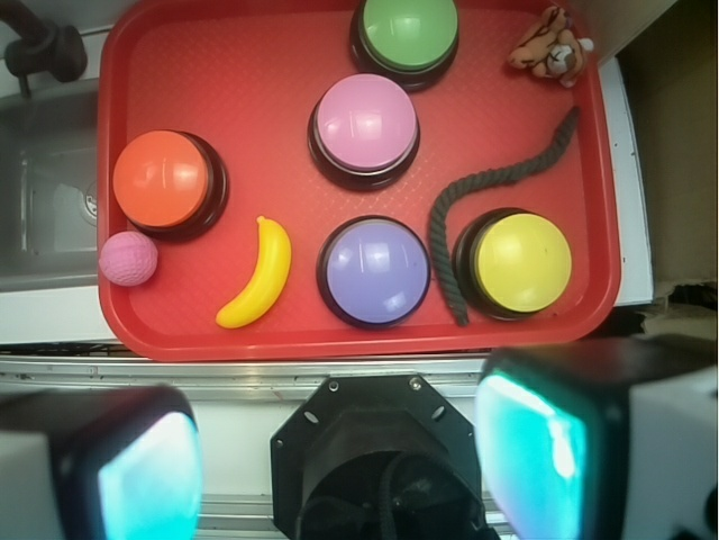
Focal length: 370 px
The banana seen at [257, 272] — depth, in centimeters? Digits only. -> 28.1
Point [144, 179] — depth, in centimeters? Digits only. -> 27.0
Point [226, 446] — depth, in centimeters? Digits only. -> 30.0
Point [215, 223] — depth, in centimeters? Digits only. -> 30.4
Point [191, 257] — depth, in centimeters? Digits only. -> 30.3
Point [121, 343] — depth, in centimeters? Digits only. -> 30.8
